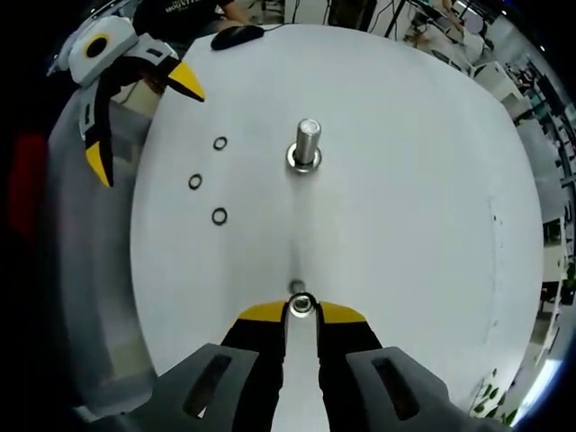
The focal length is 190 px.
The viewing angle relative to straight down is 10 deg.
